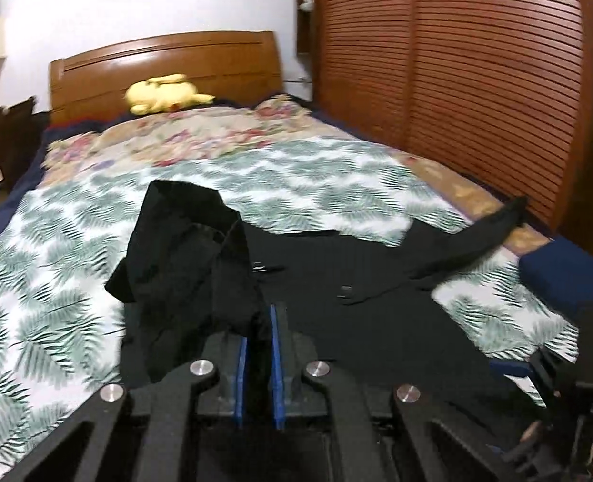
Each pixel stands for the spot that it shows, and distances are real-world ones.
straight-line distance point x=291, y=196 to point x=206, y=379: 62.3 cm
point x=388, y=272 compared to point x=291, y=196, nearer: point x=388, y=272
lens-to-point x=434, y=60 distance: 82.3 cm
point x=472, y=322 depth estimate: 39.1 cm
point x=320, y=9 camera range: 125.5 cm
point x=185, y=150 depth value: 101.7 cm
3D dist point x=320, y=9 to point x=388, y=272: 155.1 cm
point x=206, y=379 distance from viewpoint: 7.2 cm
